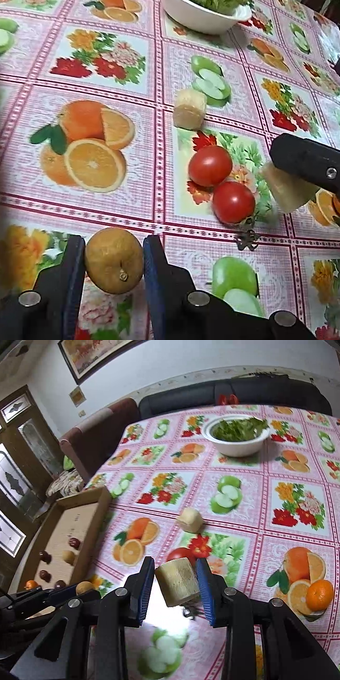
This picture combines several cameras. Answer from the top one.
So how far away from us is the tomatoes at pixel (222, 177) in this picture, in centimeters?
About 22.0 cm.
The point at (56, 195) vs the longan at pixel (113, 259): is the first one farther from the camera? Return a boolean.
true
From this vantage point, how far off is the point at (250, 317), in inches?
Approximately 3.2 in.
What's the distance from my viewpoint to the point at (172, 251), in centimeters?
Its depth is about 19.2 cm.
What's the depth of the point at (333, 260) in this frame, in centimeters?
Depth: 23.9 cm.
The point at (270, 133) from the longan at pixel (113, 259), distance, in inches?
Roughly 9.9 in.
